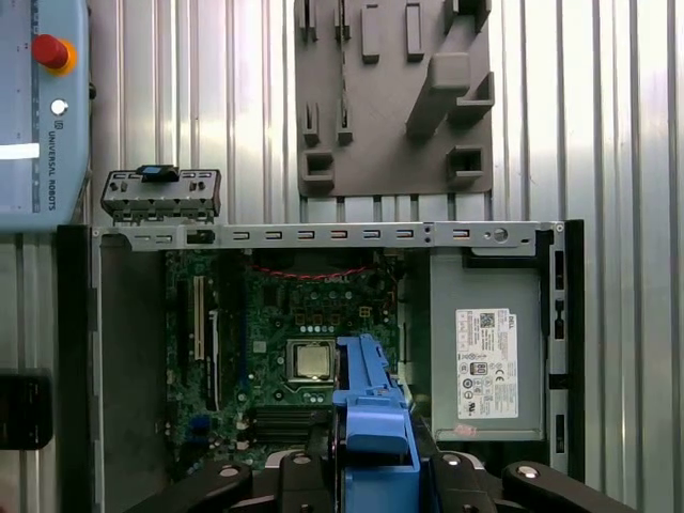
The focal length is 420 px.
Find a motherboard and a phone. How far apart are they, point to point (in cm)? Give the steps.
Motherboard: pixel (258, 320), depth ≈ 44.2 cm
Phone: pixel (25, 392), depth ≈ 45.1 cm
Offset across the image ≈ 26.7 cm
Depth offset = 45.1 − 44.2 = 0.9 cm
Distance = √(offset across the image² + depth offset²) = √(26.7² + 0.9²) = 26.7 cm
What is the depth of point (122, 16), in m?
0.459
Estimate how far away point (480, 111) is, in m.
0.421
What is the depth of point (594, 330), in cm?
45.2
